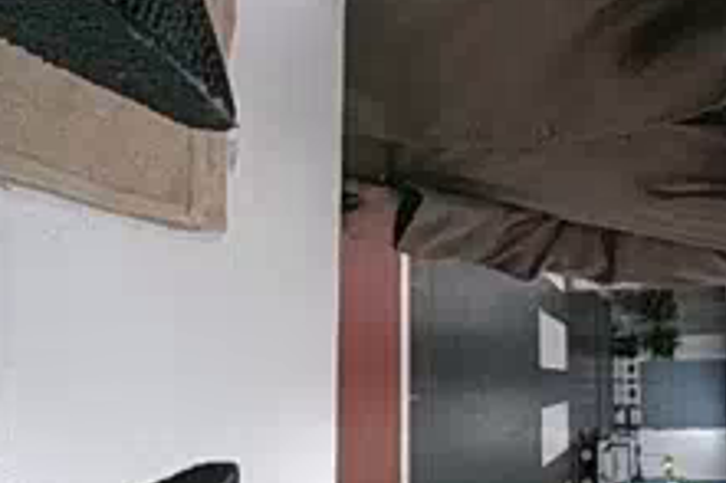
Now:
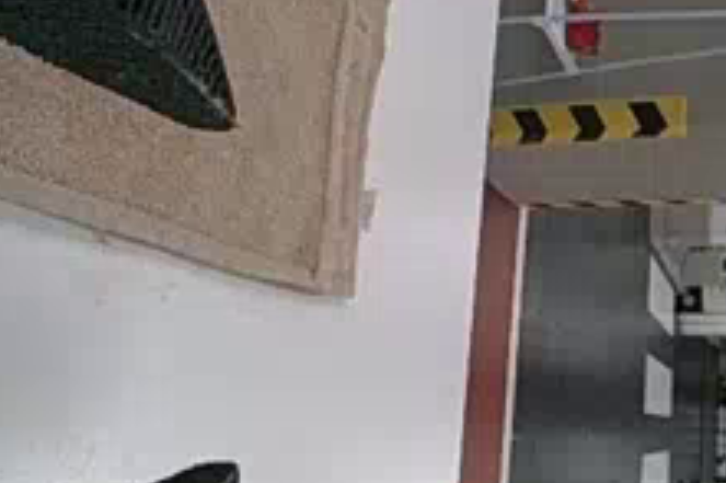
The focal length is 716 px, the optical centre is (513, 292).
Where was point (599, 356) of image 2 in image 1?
[491, 316]
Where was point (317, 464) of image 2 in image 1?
[204, 378]
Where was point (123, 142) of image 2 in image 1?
[12, 101]
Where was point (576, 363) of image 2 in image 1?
[469, 323]
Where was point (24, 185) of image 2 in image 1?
out of view
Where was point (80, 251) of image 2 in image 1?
out of view
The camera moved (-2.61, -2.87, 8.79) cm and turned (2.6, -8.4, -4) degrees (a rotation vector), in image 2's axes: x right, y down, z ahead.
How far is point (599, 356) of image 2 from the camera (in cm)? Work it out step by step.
In image 1: (491, 316)
Lens distortion: small
Without the rotation = (491, 316) rotated by (-2.6, 8.4, 4) degrees = (594, 351)
Disparity in x = 594 - 599 = -5 px, too small to triangulate
Estimated depth ≈ 478.5 cm
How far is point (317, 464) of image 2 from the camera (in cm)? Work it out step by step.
In image 1: (204, 378)
Lens distortion: small
Without the rotation = (204, 378) rotated by (-2.6, 8.4, 4) degrees = (314, 389)
Disparity in y = 389 - 464 = -75 px
Pixels from centre = 389 - 292 = 97 px
Depth = (focal length * move down - pixels from centre * move ahead) / disparity = (716 * (-2.87) - 97 * 8.79) / (-75) = (-2054.92 - 852.63) / (-75) = -2907.55 / (-75) = 38.8 cm
